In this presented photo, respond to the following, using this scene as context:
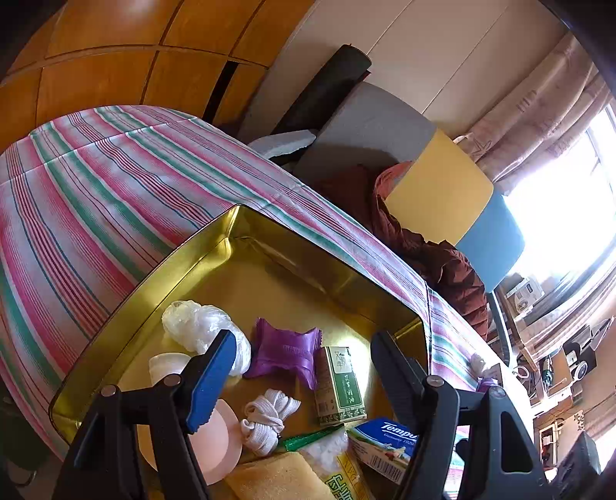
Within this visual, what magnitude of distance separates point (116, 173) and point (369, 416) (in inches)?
17.64

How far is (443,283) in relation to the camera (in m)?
0.642

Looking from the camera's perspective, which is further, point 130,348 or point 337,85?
point 337,85

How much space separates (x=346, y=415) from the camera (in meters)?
0.163

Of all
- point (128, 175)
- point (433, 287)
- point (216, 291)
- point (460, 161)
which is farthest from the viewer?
point (460, 161)

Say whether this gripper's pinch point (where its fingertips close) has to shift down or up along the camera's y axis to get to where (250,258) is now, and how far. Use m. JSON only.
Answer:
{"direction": "up", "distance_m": 0.046}

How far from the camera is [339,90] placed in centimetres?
80.5

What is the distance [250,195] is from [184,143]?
0.191 meters

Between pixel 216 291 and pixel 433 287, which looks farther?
pixel 433 287

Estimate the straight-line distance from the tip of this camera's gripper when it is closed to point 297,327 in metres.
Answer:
0.118

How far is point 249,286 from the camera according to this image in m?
0.248

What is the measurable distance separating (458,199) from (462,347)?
0.696 meters

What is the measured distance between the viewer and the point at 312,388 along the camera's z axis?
0.174m

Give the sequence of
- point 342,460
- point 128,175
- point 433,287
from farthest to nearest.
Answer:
point 433,287, point 128,175, point 342,460

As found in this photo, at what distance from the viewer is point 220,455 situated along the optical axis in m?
0.110

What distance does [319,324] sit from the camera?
0.861ft

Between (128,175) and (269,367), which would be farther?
(128,175)

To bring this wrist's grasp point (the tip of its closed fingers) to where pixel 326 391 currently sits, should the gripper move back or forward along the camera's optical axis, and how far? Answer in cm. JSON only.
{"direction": "forward", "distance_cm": 4.7}

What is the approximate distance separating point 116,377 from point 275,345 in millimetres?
136

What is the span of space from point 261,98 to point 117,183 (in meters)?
1.175

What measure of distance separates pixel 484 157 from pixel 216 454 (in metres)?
1.343

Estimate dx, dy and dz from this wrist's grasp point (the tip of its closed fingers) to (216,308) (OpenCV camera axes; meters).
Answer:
(-0.067, -0.004, 0.043)

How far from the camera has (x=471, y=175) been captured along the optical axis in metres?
0.765

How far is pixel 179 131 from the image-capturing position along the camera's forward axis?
0.386 metres

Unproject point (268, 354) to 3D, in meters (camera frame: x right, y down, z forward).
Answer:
(-0.028, 0.068, 0.178)

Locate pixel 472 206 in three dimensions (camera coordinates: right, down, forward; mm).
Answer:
(734, -267, 807)

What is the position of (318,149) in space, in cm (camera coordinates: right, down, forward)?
(6.4, -48.9, 88.8)
